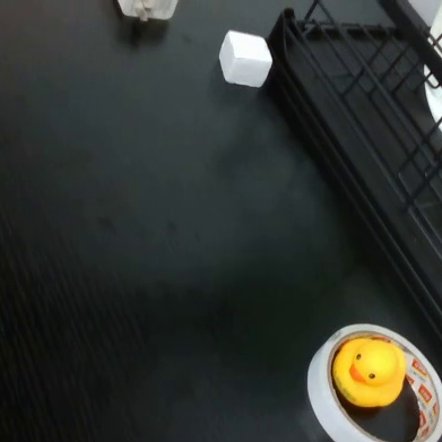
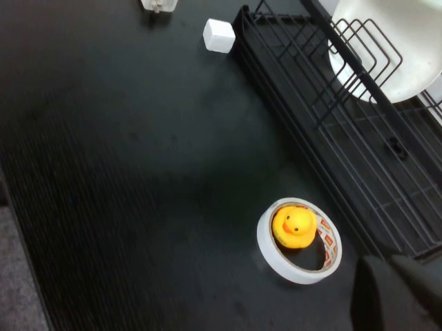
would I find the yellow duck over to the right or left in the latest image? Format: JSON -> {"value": "right"}
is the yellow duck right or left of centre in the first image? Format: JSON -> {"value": "right"}
